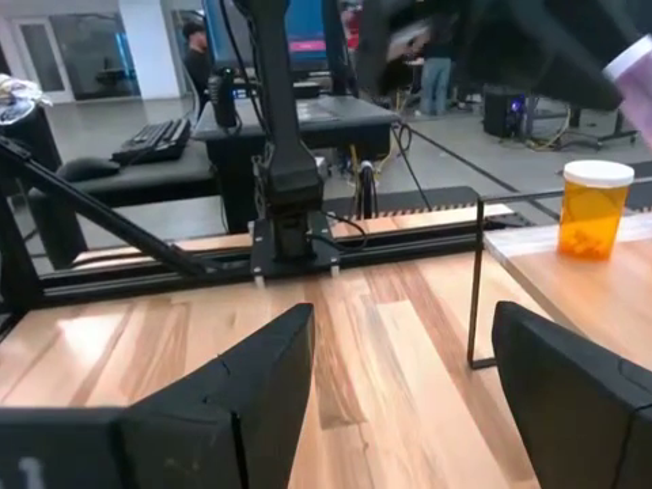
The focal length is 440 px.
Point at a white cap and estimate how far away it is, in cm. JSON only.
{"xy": [595, 174], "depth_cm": 30.6}
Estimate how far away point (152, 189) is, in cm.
92.5
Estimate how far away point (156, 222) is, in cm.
265.7
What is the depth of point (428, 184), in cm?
355.1
